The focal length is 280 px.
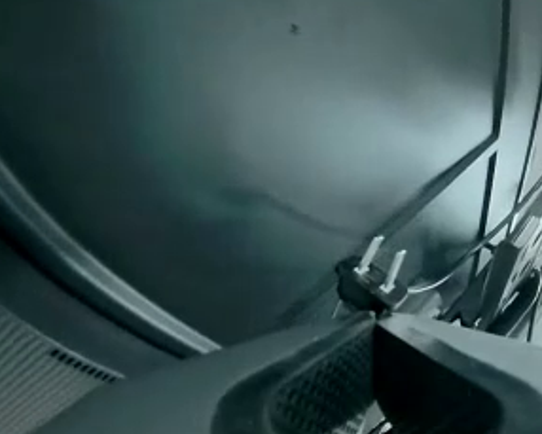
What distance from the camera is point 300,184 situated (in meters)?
0.16

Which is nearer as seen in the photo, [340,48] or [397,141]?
[340,48]

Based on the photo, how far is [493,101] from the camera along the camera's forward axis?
20.0 centimetres

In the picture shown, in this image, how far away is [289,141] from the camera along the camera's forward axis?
141mm

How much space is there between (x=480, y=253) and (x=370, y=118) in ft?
1.27

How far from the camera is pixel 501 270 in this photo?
0.22 m

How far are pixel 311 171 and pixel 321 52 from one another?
0.06 m

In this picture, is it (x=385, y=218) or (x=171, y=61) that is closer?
(x=171, y=61)

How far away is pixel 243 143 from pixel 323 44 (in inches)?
2.32

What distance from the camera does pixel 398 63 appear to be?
0.457ft

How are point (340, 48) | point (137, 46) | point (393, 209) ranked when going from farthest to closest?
point (393, 209), point (340, 48), point (137, 46)

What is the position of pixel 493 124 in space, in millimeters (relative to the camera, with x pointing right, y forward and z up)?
(220, 220, 94)

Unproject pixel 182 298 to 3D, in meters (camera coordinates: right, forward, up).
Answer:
(-0.049, 0.163, -0.044)

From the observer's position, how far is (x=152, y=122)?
4.39 inches

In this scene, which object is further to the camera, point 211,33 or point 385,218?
point 385,218

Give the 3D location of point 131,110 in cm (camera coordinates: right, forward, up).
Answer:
(-5.4, 10.6, 3.7)

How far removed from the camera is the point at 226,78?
0.11m

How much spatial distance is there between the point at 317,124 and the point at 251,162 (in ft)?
0.13

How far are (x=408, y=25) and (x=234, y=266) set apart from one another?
0.17 metres

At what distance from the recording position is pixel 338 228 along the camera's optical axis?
19.3 centimetres

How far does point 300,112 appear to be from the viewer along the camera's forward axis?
0.14m

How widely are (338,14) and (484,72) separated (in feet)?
0.52

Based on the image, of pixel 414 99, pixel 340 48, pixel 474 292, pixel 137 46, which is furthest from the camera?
pixel 474 292
